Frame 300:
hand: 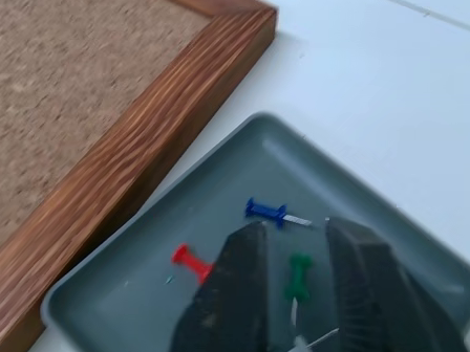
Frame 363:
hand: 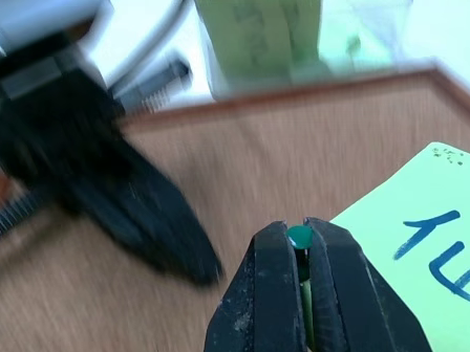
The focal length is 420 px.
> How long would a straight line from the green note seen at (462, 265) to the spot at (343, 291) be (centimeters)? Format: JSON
{"answer_cm": 7.1}
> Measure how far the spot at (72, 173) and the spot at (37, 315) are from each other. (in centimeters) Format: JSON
{"answer_cm": 5.9}
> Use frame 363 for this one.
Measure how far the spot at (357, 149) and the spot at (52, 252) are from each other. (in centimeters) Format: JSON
{"answer_cm": 16.4}
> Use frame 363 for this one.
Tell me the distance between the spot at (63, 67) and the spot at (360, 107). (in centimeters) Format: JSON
{"answer_cm": 17.5}
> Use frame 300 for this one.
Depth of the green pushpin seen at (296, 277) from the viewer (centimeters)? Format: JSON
{"answer_cm": 12.2}
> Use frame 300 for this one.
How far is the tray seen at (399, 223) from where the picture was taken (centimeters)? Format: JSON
{"answer_cm": 12.8}
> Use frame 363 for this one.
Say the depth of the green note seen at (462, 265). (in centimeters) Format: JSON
{"answer_cm": 11.7}
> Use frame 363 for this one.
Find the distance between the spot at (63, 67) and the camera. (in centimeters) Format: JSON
{"answer_cm": 16.4}
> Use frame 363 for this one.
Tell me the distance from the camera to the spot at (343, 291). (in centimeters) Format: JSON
{"answer_cm": 6.7}
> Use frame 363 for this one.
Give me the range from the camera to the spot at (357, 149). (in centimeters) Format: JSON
{"answer_cm": 22.9}
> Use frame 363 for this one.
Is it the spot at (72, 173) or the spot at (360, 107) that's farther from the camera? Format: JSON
{"answer": "spot at (360, 107)"}
